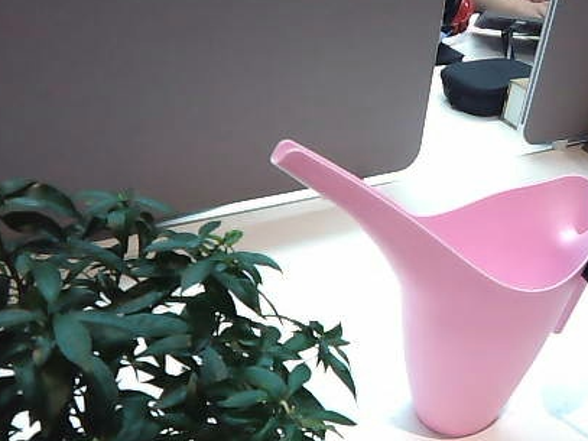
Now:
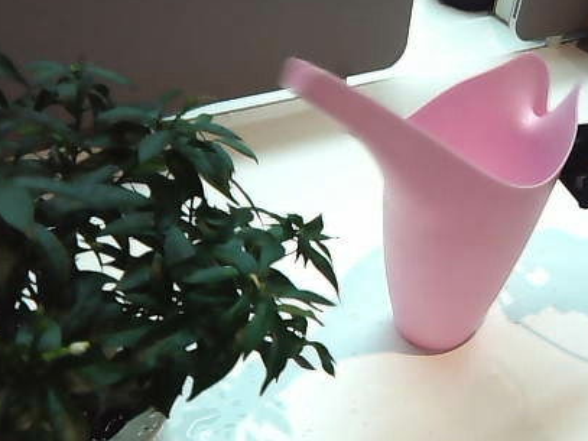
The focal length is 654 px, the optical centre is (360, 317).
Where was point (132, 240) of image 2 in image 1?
[169, 357]
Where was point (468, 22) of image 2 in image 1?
[479, 127]
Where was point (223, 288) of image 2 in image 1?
[254, 410]
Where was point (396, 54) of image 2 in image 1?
[411, 157]
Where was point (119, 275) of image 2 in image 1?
[157, 393]
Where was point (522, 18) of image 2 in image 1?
[530, 123]
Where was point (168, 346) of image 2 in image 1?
out of view
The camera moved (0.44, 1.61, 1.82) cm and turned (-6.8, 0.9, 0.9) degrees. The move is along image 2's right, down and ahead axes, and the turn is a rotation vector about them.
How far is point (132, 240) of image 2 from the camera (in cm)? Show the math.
Same point in image 1: (169, 357)
Lens distortion: small
Without the rotation = (169, 357) rotated by (6.8, -0.9, -0.9) degrees = (158, 282)
Disparity in y = 282 - 240 = 42 px
Pixels from centre = 282 - 317 = -35 px
Depth = (focal length · move down - pixels from centre · move ahead) / disparity = (654 · 1.61 - (-35) · 1.82) / 42 = (1052.94 - (-63.7)) / 42 = 1116.64 / 42 = 26.6 cm
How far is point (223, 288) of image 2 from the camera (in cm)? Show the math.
Same point in image 1: (254, 410)
Lens distortion: small
Without the rotation = (254, 410) rotated by (6.8, -0.9, -0.9) degrees = (245, 334)
Disparity in y = 334 - 288 = 46 px
Pixels from centre = 334 - 317 = 17 px
Depth = (focal length · move down - pixels from centre · move ahead) / disparity = (654 · 1.61 - 17 · 1.82) / 46 = (1052.94 - 30.94) / 46 = 1022 / 46 = 22.2 cm
